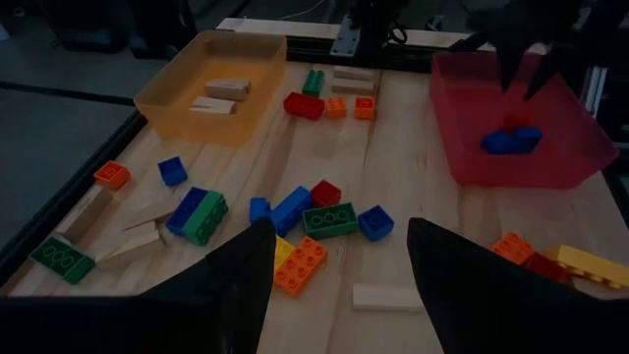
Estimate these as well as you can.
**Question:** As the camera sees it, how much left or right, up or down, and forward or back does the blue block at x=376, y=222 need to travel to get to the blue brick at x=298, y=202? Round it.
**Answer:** 4 inches to the left, 1 inch up, 0 inches forward

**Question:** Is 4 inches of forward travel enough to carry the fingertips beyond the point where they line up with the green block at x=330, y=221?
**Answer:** No

